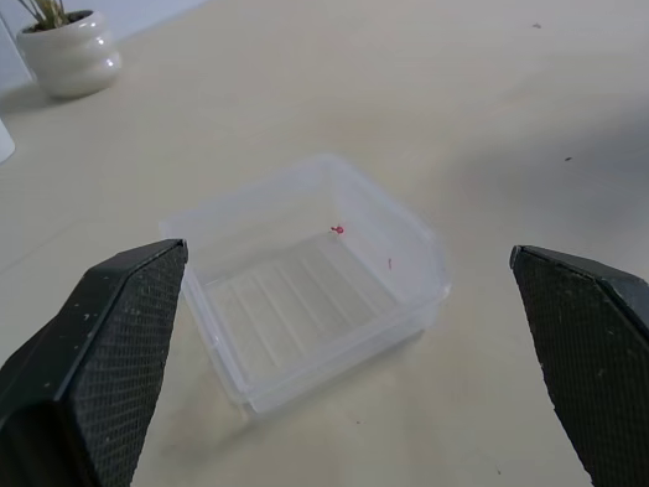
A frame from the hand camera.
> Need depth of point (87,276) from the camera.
It's 75 mm away.
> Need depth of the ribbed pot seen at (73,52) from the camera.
It's 548 mm away.
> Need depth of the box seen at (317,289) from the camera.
It's 253 mm away.
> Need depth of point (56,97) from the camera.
It's 583 mm away.
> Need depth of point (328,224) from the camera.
It's 292 mm away.
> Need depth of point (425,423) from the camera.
It's 186 mm away.
